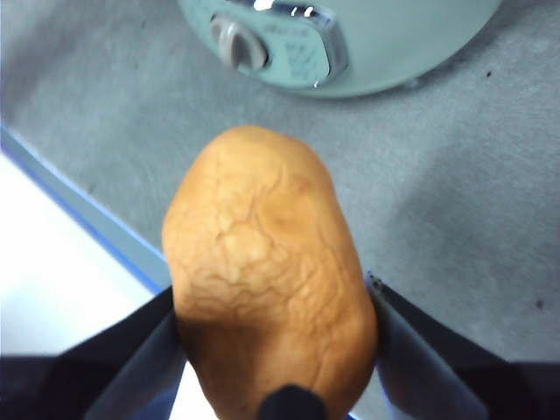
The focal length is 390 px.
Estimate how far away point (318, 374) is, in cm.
8.4
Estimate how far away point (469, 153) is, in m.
0.288
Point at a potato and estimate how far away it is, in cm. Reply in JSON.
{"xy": [272, 263], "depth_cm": 8.9}
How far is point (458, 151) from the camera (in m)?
0.290
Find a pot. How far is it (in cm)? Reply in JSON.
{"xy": [350, 36], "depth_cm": 22.4}
